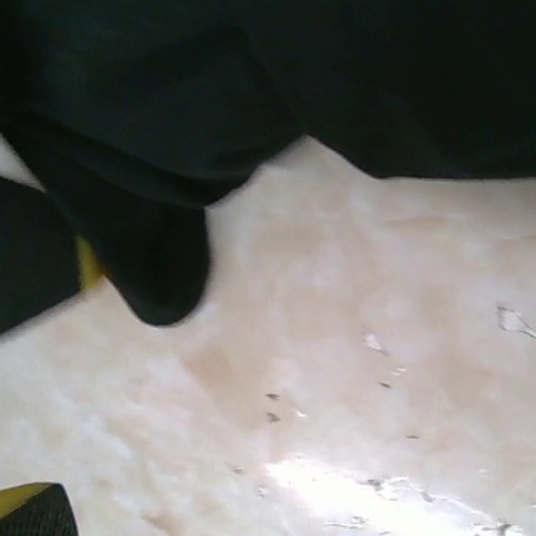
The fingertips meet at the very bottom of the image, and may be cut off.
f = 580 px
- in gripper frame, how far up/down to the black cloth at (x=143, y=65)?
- 61 millimetres up.
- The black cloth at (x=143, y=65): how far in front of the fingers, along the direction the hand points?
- 86 millimetres.
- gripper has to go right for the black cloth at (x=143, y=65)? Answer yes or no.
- No.
